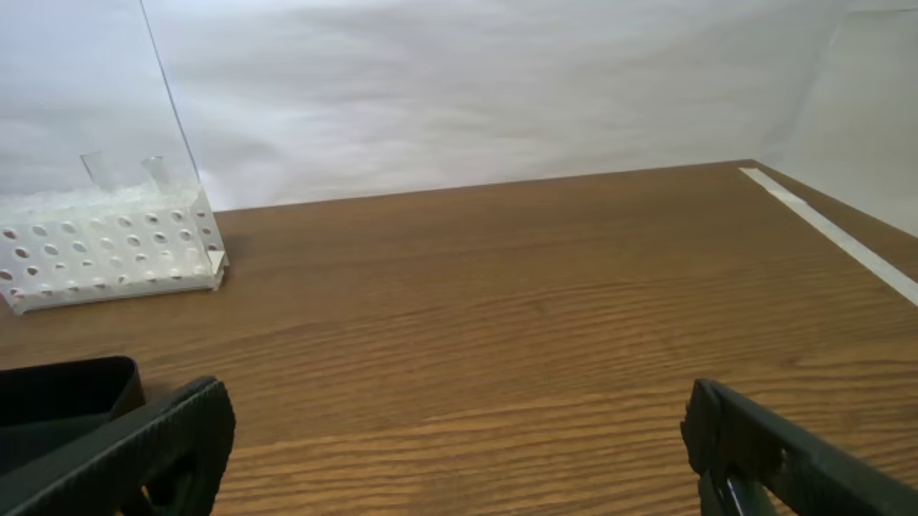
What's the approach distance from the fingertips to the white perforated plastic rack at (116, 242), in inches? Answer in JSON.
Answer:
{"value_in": 10.5}
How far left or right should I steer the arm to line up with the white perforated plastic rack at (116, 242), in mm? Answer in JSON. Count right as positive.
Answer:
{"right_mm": -323}
